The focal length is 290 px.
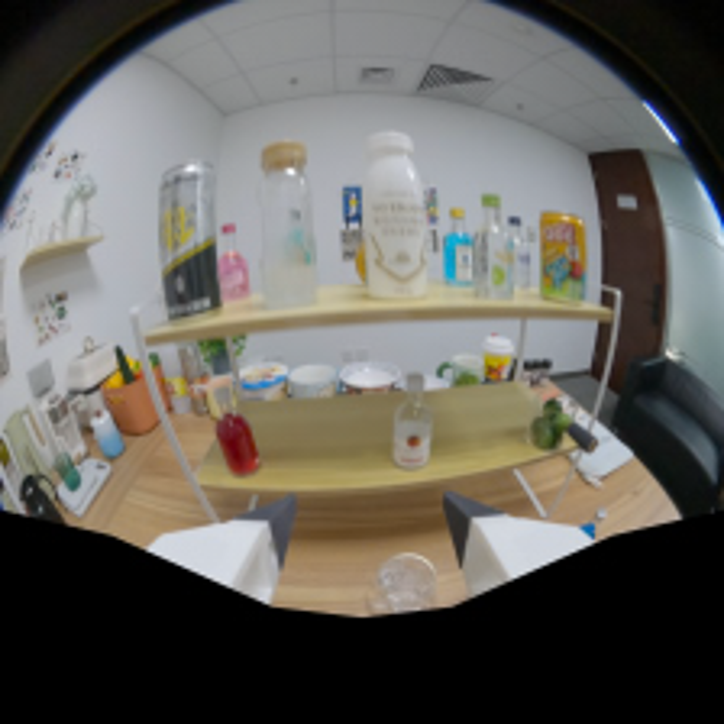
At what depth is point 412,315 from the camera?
0.651 ft

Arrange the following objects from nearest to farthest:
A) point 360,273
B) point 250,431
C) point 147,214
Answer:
point 250,431, point 360,273, point 147,214

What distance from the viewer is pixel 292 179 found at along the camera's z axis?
0.596ft

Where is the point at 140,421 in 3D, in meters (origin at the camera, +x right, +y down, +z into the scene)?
(-0.588, 0.154, 0.564)

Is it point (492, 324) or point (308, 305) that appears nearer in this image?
point (308, 305)

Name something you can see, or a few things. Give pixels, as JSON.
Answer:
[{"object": "clear glass", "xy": [402, 580]}]

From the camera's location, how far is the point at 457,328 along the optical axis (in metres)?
2.137

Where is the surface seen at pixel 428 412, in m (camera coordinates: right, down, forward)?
(0.063, 0.046, 0.264)

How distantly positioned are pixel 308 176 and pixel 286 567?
7.041ft

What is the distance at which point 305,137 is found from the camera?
1.547 metres

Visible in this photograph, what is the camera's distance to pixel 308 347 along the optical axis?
2.138 metres

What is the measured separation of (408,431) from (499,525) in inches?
7.09

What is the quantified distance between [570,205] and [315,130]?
7.703 feet

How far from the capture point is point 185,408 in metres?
0.692

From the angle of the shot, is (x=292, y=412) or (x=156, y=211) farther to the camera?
(x=156, y=211)

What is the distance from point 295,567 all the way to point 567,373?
3.029 m

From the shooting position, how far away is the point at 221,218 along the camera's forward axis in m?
1.724

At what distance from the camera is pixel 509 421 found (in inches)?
13.30
